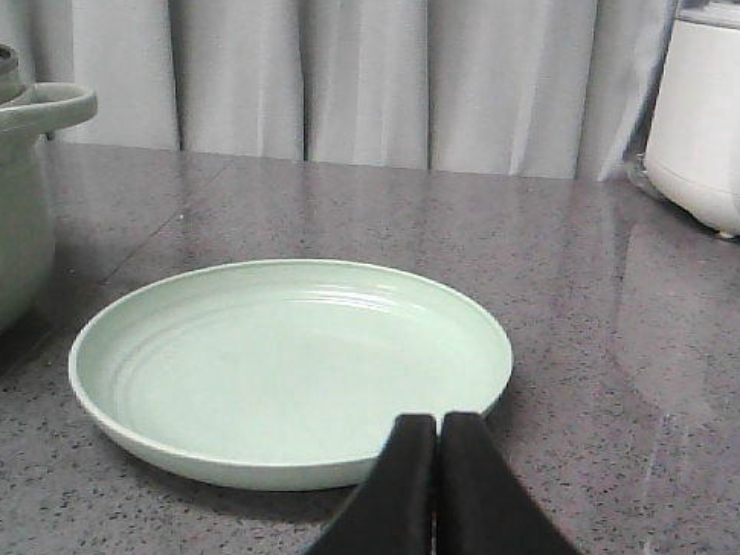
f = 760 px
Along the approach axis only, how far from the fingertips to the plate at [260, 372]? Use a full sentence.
To be level with the plate at [260, 372], the gripper must still advance 223 mm.
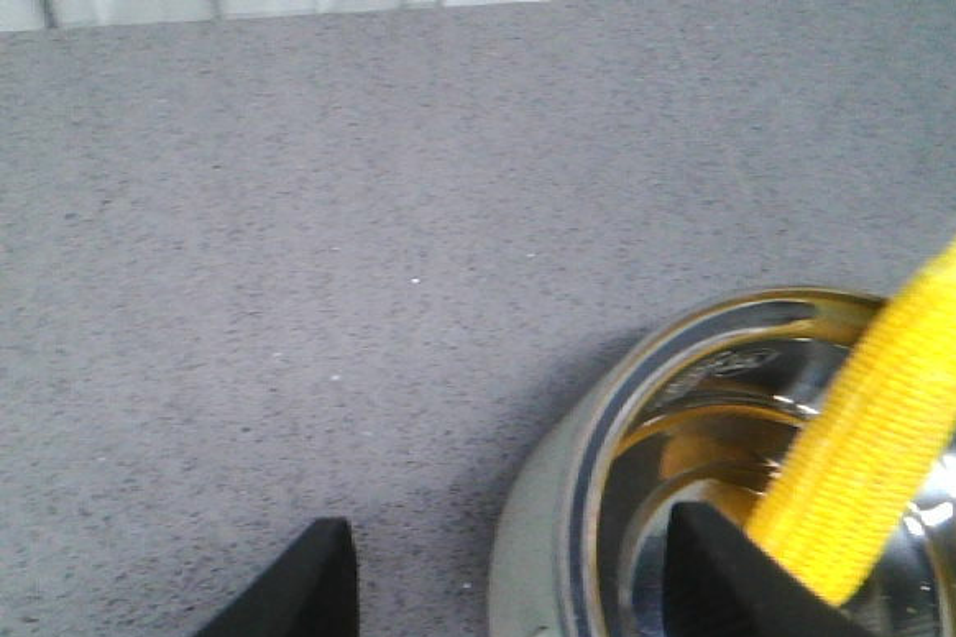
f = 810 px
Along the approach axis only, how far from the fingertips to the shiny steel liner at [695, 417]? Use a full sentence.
To be level with the shiny steel liner at [695, 417], the gripper must still advance 251 mm.
